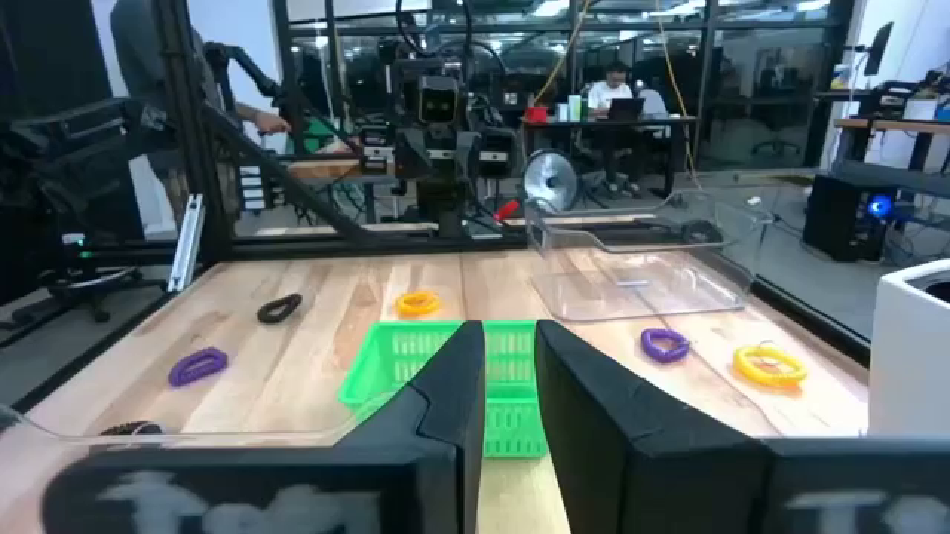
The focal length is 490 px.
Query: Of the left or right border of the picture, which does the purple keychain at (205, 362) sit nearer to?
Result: left
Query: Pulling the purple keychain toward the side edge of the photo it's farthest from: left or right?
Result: right
